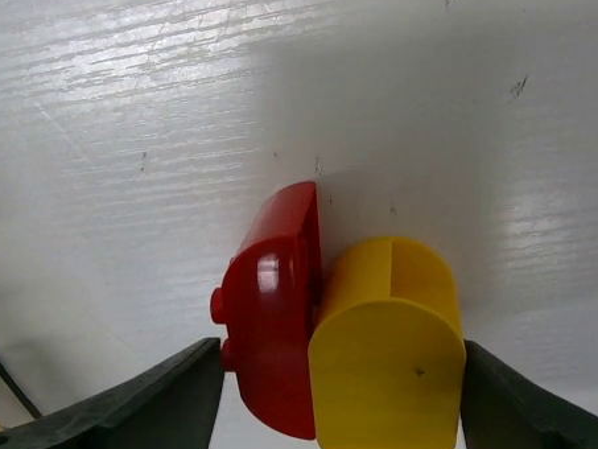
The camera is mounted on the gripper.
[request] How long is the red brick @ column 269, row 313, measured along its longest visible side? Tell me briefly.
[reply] around 5.9 centimetres
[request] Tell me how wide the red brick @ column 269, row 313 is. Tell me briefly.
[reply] Roughly 2.5 centimetres.
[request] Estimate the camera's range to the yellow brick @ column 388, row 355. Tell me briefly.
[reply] The camera is 12.2 centimetres from the yellow brick @ column 388, row 355.
